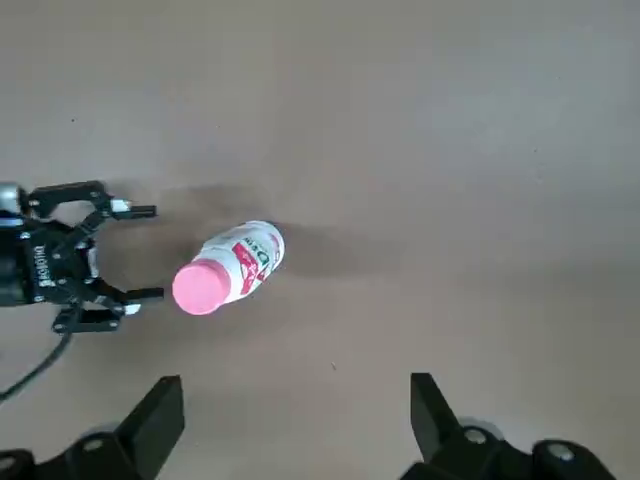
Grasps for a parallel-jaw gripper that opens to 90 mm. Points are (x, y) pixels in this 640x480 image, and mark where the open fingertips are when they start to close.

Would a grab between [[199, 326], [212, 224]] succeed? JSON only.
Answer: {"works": true}

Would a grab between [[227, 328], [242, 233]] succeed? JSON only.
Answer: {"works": true}

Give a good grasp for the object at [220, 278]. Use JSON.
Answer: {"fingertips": [[196, 243], [244, 306]]}

